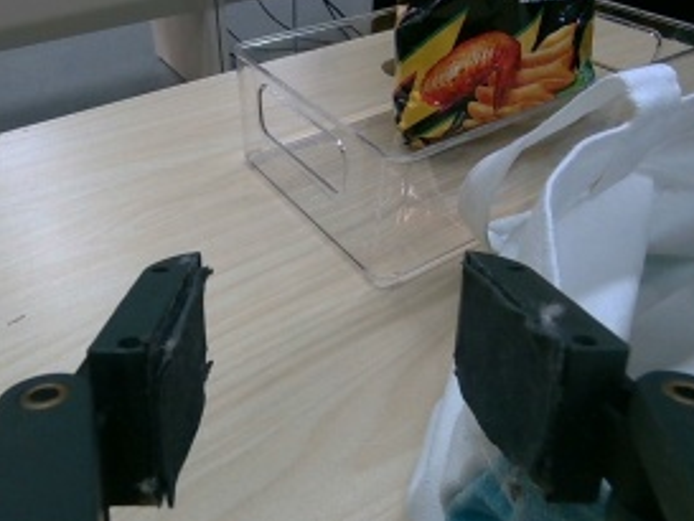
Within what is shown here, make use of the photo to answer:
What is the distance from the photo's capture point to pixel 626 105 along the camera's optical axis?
0.540 ft

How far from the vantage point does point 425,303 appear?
284 millimetres

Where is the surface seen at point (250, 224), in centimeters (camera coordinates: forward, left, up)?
(32.2, 5.7, 2.1)

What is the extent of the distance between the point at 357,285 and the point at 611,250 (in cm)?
12.4

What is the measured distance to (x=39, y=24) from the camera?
1302mm

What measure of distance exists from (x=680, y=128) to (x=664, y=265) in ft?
0.295

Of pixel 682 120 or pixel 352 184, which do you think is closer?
pixel 682 120

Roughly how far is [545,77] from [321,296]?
194mm

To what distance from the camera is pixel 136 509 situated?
19.7cm

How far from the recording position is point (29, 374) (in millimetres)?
234

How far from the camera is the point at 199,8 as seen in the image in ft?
5.051

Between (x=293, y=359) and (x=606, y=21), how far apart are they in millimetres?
325

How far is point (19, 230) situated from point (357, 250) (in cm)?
19.9

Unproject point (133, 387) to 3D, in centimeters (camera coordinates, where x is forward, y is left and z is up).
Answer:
(6.9, 2.8, -1.6)

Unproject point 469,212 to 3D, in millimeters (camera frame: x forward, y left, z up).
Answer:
(239, -51, 20)

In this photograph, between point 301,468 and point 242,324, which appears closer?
point 301,468

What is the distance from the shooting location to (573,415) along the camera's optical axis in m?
0.077

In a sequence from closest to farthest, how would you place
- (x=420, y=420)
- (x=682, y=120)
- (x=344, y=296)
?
1. (x=682, y=120)
2. (x=420, y=420)
3. (x=344, y=296)

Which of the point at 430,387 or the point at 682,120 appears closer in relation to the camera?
the point at 682,120

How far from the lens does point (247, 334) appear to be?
262mm

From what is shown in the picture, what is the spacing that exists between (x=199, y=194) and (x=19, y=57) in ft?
7.142

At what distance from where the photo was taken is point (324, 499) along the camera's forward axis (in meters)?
0.206

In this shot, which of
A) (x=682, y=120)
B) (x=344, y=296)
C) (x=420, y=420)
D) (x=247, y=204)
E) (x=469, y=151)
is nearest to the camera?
(x=682, y=120)
